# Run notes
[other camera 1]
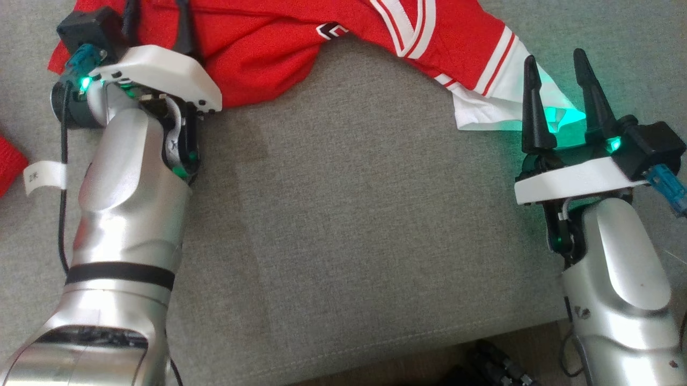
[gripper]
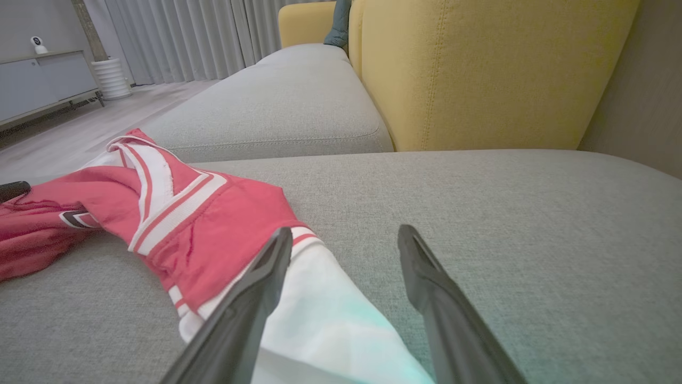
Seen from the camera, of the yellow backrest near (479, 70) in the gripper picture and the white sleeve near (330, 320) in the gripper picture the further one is the yellow backrest.
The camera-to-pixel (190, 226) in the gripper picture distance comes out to 14.8 centimetres.
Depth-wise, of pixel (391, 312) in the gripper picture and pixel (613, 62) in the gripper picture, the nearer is pixel (391, 312) in the gripper picture.
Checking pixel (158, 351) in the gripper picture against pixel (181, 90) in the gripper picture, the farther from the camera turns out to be pixel (181, 90) in the gripper picture.
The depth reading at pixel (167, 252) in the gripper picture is 14.1 centimetres.
